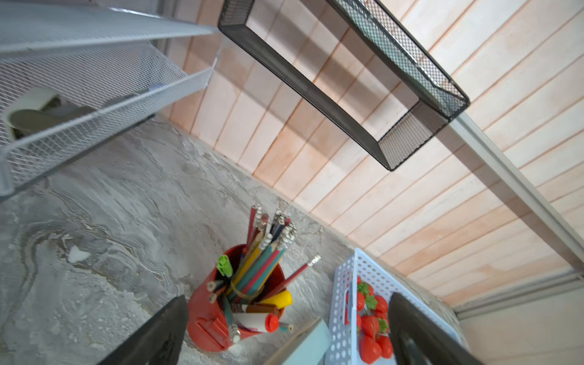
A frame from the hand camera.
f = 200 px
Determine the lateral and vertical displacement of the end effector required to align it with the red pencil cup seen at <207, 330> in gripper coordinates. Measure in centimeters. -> 8.7 to the left; 14.7 down
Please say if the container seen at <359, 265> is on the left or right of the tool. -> right
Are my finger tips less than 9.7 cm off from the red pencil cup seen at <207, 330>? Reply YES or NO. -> NO
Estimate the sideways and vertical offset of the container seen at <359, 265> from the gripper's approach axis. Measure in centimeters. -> 16.2 to the right; 26.2 down
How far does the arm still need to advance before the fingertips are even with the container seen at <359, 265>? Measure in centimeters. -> 26.8
